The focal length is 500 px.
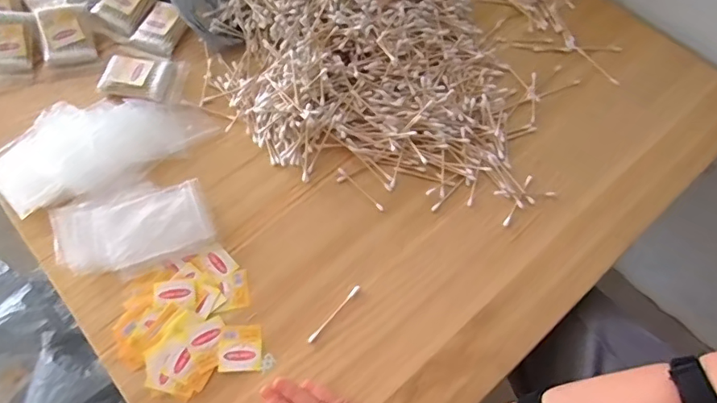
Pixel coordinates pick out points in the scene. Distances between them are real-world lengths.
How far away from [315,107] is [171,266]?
0.23 metres

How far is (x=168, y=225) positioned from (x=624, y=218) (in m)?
0.47

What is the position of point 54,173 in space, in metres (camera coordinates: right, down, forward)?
(-0.303, -0.028, 0.502)

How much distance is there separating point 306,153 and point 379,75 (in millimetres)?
126

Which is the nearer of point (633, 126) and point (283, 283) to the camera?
point (283, 283)

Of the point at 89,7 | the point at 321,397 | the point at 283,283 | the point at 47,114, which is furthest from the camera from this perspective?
the point at 89,7

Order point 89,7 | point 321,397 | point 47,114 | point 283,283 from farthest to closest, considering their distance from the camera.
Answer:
1. point 89,7
2. point 47,114
3. point 283,283
4. point 321,397

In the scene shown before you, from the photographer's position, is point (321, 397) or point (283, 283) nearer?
point (321, 397)

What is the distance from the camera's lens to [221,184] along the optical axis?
0.54 meters

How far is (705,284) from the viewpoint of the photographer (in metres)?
0.76

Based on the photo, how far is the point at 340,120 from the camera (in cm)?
55.0

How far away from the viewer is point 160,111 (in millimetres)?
560

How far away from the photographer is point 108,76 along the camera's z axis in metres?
0.57

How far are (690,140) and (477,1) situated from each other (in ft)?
0.97

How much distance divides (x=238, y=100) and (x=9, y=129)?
26.0 centimetres

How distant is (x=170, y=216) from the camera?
0.50 m

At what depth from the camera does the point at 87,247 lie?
491mm

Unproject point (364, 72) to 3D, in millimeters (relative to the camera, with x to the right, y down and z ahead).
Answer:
(7, -146, 573)

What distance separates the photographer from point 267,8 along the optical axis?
579 mm

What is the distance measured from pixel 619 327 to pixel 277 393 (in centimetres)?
32.4

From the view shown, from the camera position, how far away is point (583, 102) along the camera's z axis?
57.6 cm

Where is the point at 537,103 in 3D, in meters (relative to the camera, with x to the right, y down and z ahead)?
(0.203, -0.111, 0.570)

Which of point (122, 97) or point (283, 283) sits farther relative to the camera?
point (122, 97)
